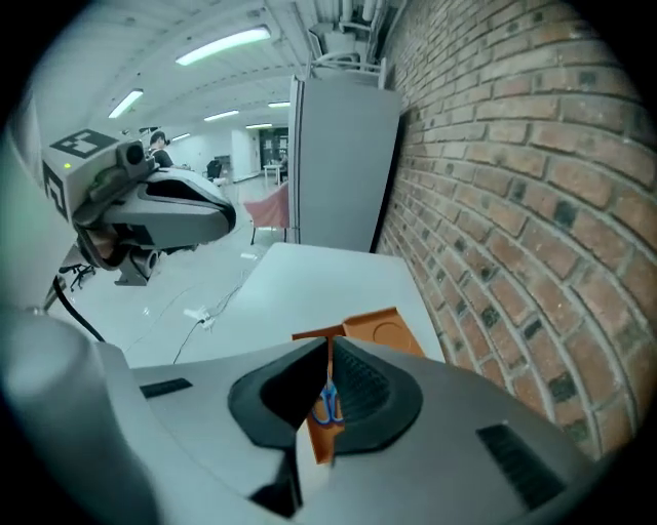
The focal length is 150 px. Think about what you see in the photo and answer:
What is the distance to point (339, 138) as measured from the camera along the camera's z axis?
0.665m

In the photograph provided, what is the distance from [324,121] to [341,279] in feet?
2.504

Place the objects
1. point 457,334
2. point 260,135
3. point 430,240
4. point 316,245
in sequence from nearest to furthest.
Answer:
point 457,334 → point 430,240 → point 316,245 → point 260,135

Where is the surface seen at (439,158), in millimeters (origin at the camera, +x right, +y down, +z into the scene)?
(383, -362, 416)

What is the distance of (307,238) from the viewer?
100.5 cm

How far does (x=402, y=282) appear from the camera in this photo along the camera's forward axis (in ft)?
1.827

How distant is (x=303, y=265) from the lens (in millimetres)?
576

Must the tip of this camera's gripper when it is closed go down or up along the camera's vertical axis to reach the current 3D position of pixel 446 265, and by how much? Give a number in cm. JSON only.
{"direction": "up", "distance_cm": 4.3}

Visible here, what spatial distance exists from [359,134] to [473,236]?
70.5cm

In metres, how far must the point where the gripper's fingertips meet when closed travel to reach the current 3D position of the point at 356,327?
0.234

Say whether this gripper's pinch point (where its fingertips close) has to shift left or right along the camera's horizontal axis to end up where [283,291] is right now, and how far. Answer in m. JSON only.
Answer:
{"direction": "left", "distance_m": 0.136}

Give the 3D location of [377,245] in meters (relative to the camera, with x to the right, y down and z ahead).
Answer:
(0.354, -0.122, 1.140)

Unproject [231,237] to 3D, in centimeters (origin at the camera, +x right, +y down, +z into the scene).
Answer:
(-151.2, -37.3, 212.7)

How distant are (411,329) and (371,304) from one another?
0.462 feet

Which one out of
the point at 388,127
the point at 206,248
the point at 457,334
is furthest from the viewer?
the point at 206,248

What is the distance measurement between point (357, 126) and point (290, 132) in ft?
1.129

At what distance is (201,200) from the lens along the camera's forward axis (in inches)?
3.98

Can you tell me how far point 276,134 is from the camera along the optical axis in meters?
3.790

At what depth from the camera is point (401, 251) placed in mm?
713

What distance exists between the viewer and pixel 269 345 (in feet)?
1.067

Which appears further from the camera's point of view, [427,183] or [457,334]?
[427,183]

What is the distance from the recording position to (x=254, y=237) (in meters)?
2.069

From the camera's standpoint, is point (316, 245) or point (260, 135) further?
point (260, 135)

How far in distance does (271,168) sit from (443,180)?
215.00 inches

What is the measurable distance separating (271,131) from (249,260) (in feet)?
14.648

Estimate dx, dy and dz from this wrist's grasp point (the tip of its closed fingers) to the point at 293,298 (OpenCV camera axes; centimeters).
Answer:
(-10.3, 5.7, 33.9)
